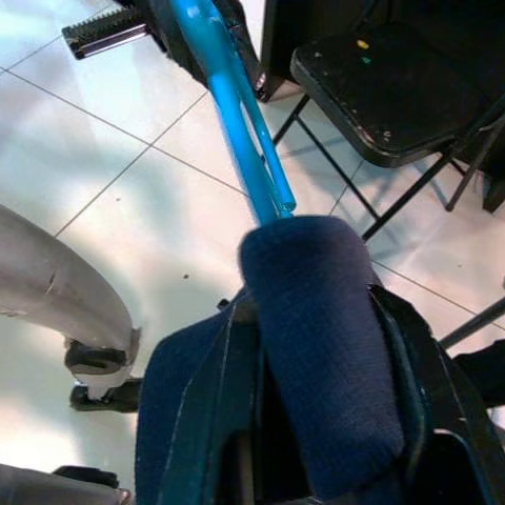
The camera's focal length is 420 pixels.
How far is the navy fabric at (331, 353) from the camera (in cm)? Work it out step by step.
Actual size ≈ 4.6 cm
Edges: (292, 219), (369, 483)
Apparent size = √((369 − 292)² + (483 − 219)²) = 275 px
Depth = focal length × actual size ÷ apparent size = 420 × 4.6 ÷ 275 = 7.0 cm
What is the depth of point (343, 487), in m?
0.065
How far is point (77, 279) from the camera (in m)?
0.465
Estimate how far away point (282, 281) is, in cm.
7.6
